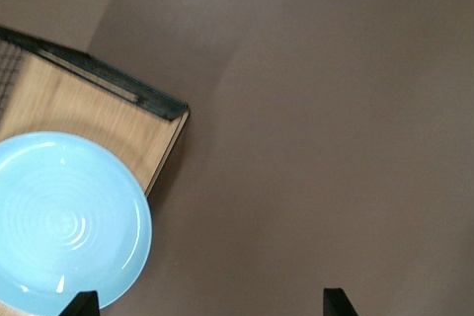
**Question:** Depth of the plate located at (x=51, y=222) from the viewer?
A. 36.6 cm
B. 19.9 cm
C. 10.8 cm
**Answer:** A.

**Question:** Sideways, where's the plate located at (x=51, y=222) compared to the fingertips?
A. 16.5 cm right
B. 16.5 cm left
**Answer:** B.

